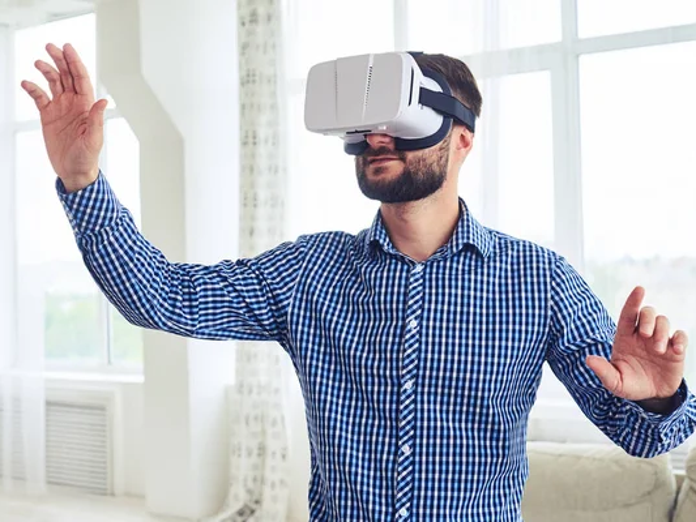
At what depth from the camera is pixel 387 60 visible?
1366 mm

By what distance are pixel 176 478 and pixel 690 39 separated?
2859 mm

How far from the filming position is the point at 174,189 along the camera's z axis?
4469mm

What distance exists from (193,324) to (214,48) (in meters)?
3.37

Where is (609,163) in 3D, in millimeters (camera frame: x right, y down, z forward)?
(949, -354, 3581)

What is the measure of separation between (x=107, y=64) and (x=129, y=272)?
325cm

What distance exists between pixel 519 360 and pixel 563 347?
67 millimetres

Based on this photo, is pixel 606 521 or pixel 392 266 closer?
pixel 392 266

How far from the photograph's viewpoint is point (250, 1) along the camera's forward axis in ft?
14.2

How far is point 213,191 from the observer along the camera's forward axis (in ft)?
15.0

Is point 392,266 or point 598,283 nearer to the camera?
point 392,266

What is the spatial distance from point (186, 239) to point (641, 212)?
200 cm

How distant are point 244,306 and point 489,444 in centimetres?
43

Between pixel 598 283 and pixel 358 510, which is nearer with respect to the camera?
pixel 358 510

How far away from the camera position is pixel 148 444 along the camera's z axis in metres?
4.57

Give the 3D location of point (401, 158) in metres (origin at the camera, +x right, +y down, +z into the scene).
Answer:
(0.08, -0.15, 1.46)

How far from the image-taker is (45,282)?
5497 mm

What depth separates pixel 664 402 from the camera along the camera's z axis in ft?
4.30

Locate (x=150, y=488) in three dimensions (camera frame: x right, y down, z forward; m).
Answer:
(-0.92, 1.07, 4.61)

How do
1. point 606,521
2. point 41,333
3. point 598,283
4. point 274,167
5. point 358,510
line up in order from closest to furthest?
point 358,510 < point 606,521 < point 598,283 < point 274,167 < point 41,333

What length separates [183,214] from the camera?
4.44 metres

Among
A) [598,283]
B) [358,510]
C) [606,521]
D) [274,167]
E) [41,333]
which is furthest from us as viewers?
[41,333]

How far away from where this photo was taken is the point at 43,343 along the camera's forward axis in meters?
5.26
